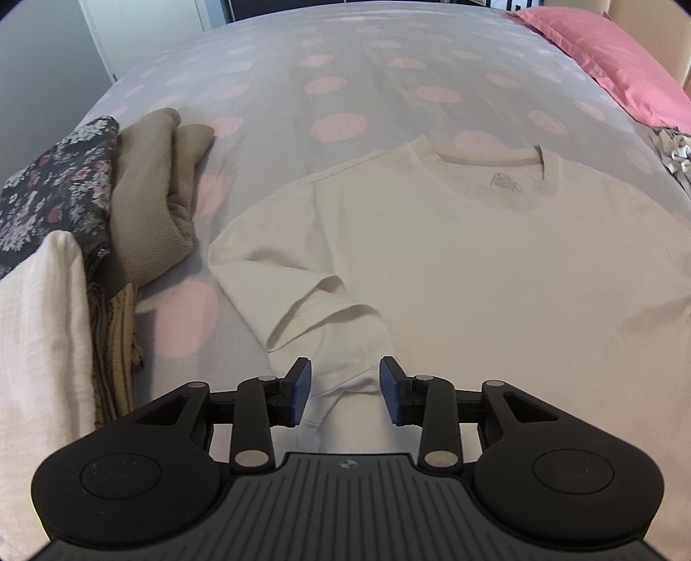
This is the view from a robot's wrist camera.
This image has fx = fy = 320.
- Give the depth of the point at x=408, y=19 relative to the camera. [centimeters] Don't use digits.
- sixty-six centimetres
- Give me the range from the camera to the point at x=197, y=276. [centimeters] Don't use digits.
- twenty-five centimetres
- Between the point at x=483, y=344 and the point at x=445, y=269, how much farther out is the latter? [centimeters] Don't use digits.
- three centimetres
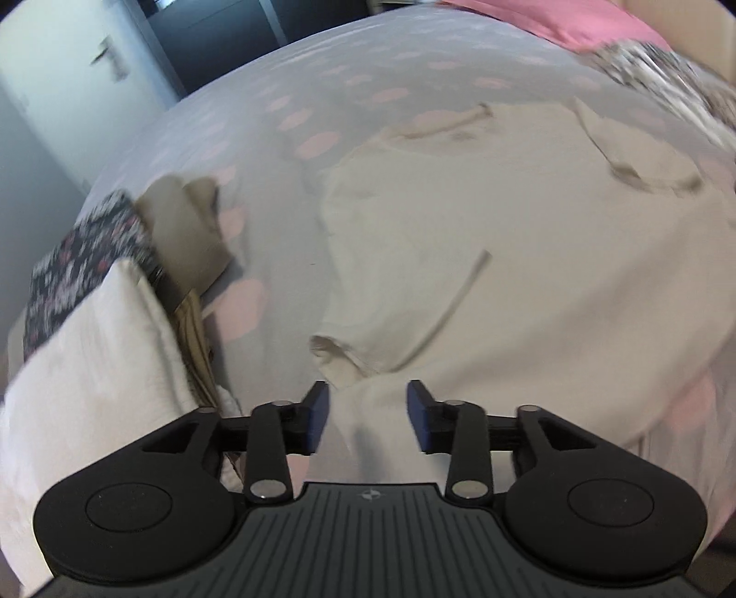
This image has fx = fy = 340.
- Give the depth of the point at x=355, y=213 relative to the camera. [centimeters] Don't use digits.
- thirty-four centimetres
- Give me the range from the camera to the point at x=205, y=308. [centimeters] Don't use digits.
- thirty-two centimetres
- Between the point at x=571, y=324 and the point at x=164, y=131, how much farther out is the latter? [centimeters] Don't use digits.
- fifty-seven centimetres
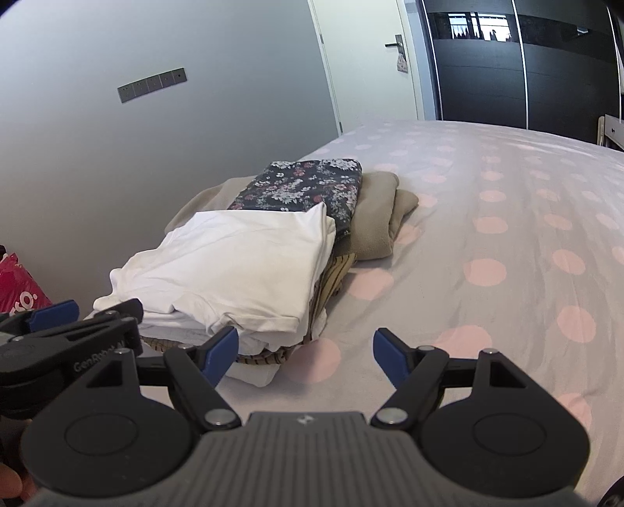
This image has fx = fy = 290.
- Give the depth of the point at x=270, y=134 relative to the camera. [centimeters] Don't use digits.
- one hundred eighty-seven centimetres
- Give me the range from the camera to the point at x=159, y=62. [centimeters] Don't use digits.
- one hundred twelve centimetres
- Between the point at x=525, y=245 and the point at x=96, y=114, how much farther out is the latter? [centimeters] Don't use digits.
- fifty-eight centimetres
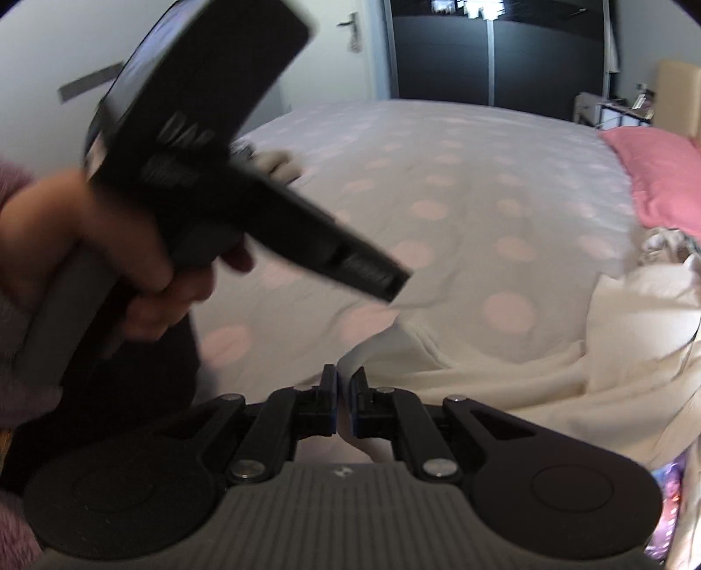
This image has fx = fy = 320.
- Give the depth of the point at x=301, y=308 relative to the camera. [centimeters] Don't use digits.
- forty centimetres
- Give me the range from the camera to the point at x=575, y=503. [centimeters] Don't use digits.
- four centimetres
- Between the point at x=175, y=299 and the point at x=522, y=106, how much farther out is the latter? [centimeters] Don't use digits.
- one hundred fifty-four centimetres
